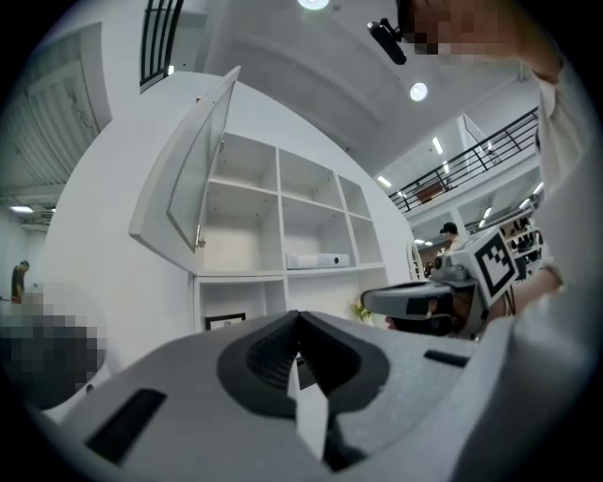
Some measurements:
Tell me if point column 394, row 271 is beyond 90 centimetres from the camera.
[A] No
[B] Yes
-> B
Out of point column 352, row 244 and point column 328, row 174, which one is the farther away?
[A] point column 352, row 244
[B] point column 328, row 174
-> B
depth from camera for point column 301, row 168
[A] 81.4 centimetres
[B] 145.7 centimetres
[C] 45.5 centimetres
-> A
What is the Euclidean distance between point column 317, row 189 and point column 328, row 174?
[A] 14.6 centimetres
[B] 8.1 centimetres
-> A
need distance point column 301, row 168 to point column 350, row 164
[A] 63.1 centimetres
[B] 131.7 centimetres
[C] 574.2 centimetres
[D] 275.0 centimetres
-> B
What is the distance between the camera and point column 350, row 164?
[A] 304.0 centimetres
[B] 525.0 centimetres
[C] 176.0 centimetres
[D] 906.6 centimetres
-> C
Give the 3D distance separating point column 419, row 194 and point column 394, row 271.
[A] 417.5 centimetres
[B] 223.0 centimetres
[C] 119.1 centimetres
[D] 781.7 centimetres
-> A
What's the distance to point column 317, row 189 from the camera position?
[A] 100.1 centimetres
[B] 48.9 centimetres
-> A
